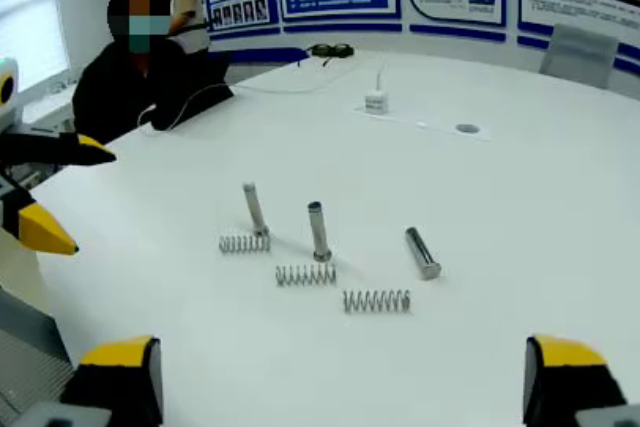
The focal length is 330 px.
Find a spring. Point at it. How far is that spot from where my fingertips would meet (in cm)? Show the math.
Where the fingertips would meet: at (354, 337), depth ≈ 12.5 cm
Spring: at (382, 301), depth ≈ 24.6 cm
Forward = object depth − fingertip depth = 24.6 − 12.5 = 12.1 cm
Right of the fingertips ≈ 2.5 cm
Down from the fingertips ≈ 2.8 cm
Straight-line distance = √(forward² + right² + down²) = √(12.1² + 2.5² + 2.8²) = 12.7 cm
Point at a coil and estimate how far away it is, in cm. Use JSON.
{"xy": [232, 245], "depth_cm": 32.0}
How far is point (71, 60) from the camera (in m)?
2.92
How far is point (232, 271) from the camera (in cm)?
29.0
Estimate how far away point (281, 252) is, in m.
0.31
